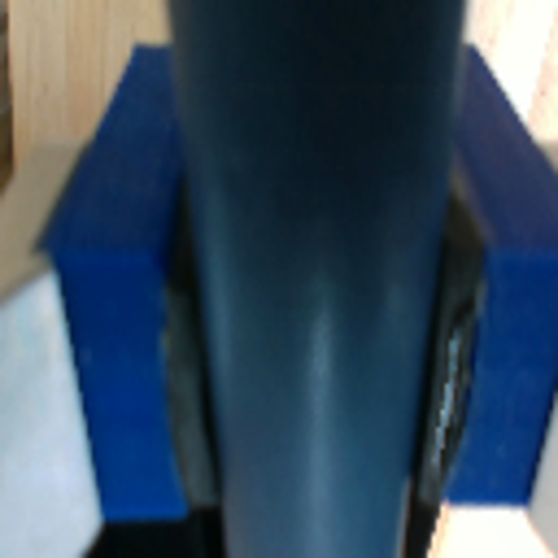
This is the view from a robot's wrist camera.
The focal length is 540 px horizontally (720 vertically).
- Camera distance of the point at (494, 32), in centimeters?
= 45.2
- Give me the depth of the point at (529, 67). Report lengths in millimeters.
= 460
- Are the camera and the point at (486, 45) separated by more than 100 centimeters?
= no
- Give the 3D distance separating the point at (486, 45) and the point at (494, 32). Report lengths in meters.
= 0.010
